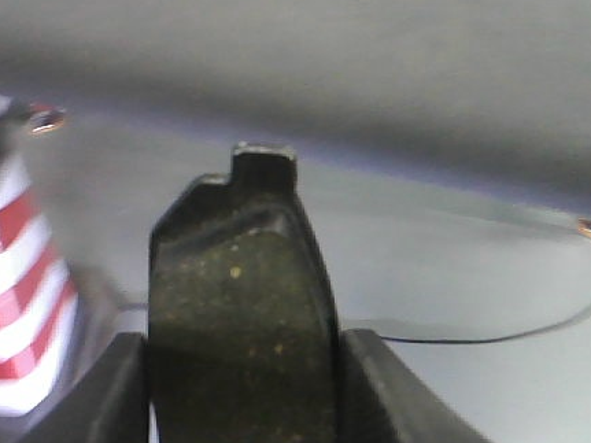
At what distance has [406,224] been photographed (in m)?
1.538

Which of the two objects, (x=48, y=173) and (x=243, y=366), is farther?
(x=48, y=173)

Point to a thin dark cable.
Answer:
(494,340)

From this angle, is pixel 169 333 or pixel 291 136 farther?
pixel 291 136

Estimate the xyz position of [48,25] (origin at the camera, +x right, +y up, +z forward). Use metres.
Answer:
(-0.199, 0.158, 0.532)

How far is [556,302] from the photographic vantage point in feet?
4.939

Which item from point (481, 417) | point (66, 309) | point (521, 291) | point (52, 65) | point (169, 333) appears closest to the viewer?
point (169, 333)

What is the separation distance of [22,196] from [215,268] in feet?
2.501

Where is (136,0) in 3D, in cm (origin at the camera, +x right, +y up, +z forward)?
(-13.3, 18.6, 55.8)

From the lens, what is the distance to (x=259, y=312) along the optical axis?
116 millimetres

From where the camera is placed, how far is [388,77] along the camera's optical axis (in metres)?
0.569

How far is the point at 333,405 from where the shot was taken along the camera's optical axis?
0.394ft

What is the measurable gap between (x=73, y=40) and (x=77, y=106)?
0.194ft

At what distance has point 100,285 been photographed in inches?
48.67

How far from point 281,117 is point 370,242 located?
0.956 meters

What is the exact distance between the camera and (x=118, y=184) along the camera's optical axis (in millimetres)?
1425

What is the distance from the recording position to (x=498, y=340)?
1417mm

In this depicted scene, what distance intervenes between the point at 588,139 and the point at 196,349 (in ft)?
1.754
